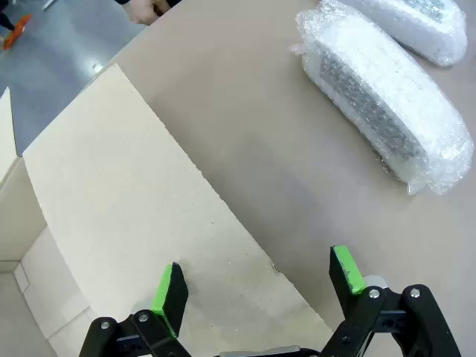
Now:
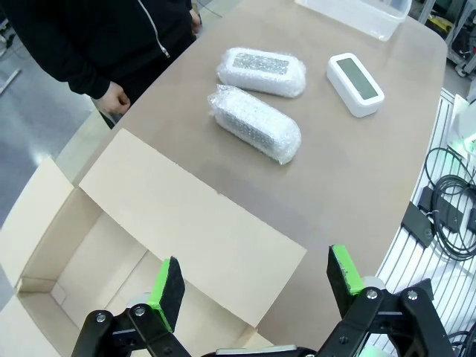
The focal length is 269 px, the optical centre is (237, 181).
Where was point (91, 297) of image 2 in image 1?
[55, 300]
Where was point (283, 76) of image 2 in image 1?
[438, 25]
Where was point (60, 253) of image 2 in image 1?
[18, 236]
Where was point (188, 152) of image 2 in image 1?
[237, 114]
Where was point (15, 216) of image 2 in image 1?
out of view
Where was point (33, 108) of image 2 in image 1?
[85, 17]
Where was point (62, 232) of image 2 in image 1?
[13, 213]
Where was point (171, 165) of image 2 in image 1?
[176, 162]
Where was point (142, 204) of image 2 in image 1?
[102, 234]
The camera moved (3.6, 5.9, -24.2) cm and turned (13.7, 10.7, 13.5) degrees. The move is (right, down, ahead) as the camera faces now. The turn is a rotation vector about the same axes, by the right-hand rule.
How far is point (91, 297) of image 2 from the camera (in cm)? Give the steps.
In image 1: (55, 300)
Lens distortion: too large to triangulate
Estimated depth ≈ 42.6 cm
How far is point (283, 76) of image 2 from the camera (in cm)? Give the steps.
In image 1: (438, 25)
Lens distortion: too large to triangulate
Estimated depth ≈ 48.7 cm
